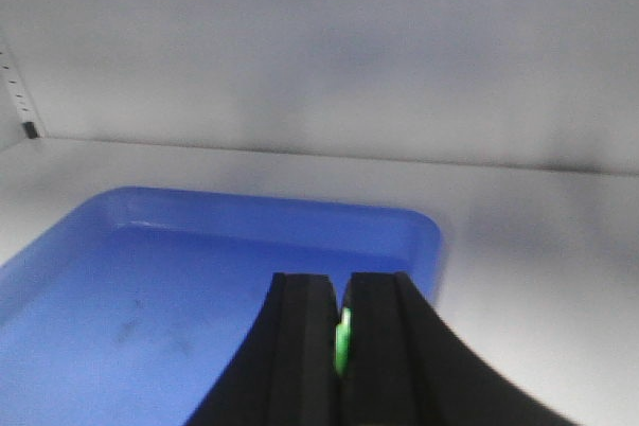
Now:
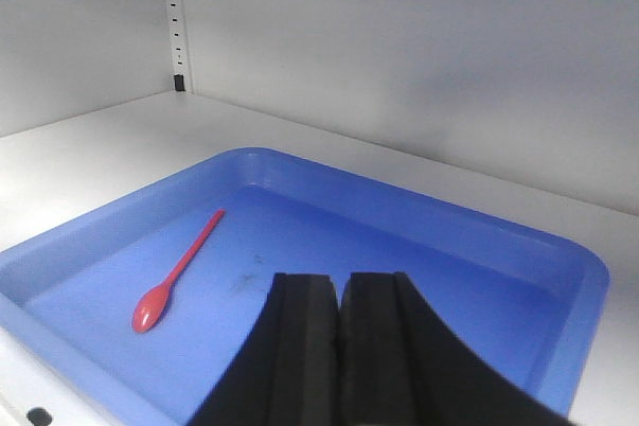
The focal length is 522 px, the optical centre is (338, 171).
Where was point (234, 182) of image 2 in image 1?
[103, 229]
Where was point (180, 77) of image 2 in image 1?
[30, 124]
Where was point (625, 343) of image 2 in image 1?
[466, 289]
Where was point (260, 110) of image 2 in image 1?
[122, 140]
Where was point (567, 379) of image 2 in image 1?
hidden
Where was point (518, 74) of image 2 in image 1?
[349, 63]
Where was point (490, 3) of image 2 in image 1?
[307, 4]
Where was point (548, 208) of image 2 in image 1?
[401, 177]
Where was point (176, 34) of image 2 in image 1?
[11, 81]
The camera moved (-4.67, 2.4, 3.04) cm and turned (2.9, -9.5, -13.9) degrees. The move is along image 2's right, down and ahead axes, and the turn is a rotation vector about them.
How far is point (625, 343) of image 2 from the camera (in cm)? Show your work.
Same point in image 1: (466, 289)
Lens distortion: small
With the camera's turn undone = (466, 289) rotated by (-2.9, 9.5, 13.9) degrees = (526, 364)
Disparity in x = 526 − 625 = -99 px
Pixels from centre = 526 − 338 = 188 px
Depth = (focal length × move right − pixels from centre × move ahead) / disparity = (522 × (-4.67) − 188 × 3.04) / (-99) = (-2437.74 − 571.52) / (-99) = -3009.26 / (-99) = 30.4 cm
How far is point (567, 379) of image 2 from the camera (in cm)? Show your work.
Same point in image 1: hidden, so can't triangulate
Estimated depth ≈ 24.4 cm
